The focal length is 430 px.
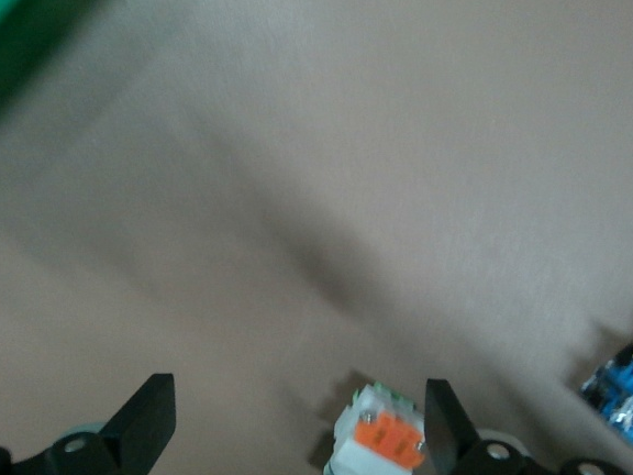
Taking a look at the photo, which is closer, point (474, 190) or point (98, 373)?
point (474, 190)

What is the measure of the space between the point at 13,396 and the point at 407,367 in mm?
217

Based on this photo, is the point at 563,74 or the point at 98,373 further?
the point at 98,373

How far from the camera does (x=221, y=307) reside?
0.728 feet

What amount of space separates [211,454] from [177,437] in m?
0.021

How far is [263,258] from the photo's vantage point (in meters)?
0.217

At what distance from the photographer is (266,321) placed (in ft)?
0.728

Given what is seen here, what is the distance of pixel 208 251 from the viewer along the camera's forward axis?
218 mm

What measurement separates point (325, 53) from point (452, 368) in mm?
170

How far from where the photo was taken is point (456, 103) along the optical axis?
19.9 centimetres

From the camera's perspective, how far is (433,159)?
20.4cm

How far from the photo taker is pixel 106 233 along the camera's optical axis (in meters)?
0.220

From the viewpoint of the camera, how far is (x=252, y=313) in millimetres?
222

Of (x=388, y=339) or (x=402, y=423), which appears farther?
(x=388, y=339)

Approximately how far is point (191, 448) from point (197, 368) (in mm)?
48

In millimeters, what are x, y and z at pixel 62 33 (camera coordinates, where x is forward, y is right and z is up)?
(205, -121, 97)

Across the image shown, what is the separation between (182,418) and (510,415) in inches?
6.98

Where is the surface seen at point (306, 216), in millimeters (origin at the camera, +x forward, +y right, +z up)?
(212, -5, 11)

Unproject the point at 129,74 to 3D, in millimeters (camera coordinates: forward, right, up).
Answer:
(206, -90, 78)

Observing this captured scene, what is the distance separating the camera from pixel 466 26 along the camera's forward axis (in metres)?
0.194

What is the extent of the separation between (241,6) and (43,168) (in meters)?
0.127
